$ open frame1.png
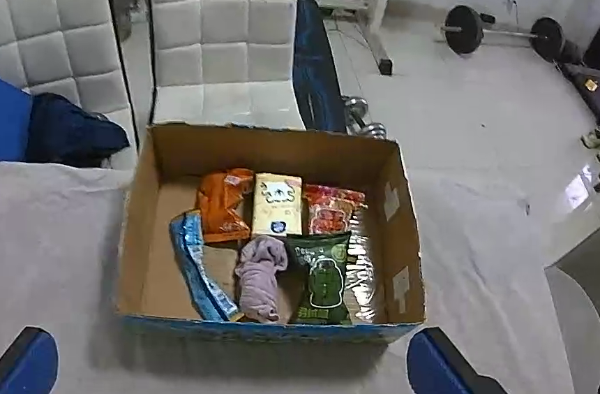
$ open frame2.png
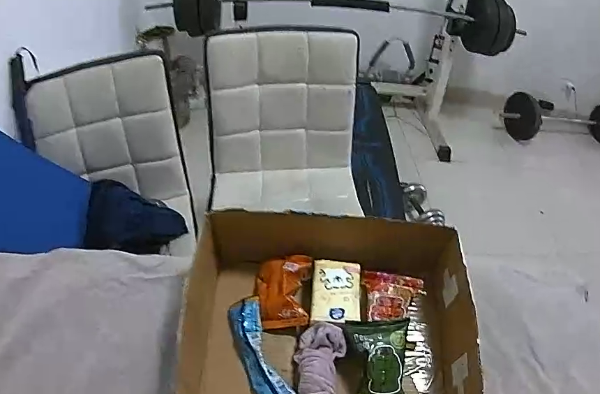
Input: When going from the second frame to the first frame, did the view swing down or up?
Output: Down.
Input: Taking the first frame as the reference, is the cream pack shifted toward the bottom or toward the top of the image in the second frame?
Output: Toward the bottom.
